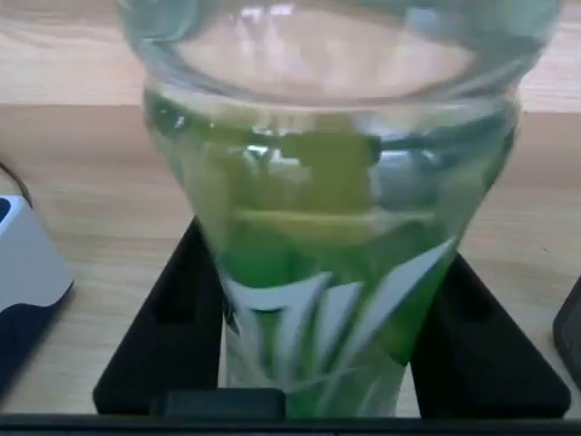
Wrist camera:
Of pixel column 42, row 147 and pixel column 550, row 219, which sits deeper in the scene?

pixel column 42, row 147

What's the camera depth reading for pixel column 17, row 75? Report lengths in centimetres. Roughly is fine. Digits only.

45

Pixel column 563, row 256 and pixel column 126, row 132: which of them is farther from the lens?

pixel column 126, row 132

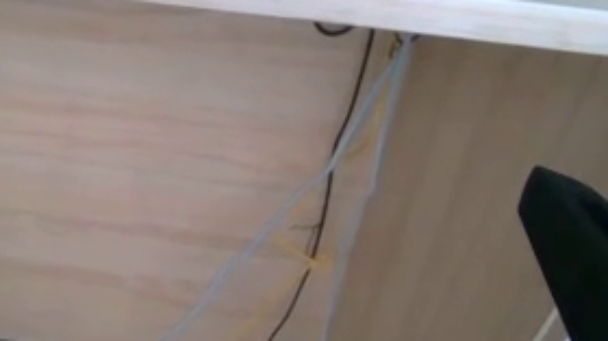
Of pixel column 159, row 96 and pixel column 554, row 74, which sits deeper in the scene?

pixel column 159, row 96

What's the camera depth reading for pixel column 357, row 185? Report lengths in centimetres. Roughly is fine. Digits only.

93

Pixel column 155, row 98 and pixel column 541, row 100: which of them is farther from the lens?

pixel column 155, row 98

